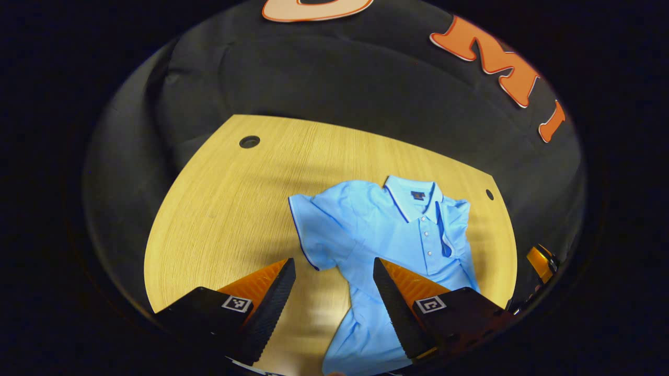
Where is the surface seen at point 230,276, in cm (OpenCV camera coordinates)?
(-16.7, 15.6, 20.1)

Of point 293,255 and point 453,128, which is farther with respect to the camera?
point 453,128

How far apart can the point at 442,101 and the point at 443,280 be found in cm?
48.1

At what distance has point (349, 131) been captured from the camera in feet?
1.515

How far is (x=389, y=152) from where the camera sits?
441 millimetres

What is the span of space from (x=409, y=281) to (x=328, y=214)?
212 millimetres

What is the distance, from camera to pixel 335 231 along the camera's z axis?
28.2 centimetres

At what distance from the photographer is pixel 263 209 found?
0.935ft

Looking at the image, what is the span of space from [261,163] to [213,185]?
124 mm

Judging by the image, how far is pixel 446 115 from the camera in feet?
1.108

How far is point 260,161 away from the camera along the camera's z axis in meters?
0.351

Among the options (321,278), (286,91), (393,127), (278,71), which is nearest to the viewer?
(321,278)

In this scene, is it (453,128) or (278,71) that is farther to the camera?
(453,128)

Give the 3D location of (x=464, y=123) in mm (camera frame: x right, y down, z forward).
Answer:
(387, -230, 338)

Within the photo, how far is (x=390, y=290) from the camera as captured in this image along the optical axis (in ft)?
0.308

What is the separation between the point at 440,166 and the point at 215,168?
63.6 centimetres

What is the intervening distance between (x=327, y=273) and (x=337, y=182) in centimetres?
20.5

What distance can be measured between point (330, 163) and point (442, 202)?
296mm

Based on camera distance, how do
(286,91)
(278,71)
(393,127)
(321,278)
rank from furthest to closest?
1. (393,127)
2. (286,91)
3. (278,71)
4. (321,278)

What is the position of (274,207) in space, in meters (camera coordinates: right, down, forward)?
(-0.108, 0.031, 0.292)

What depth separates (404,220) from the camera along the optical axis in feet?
1.027

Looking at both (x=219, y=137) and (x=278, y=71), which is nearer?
(x=278, y=71)

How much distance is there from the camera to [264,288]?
89 millimetres
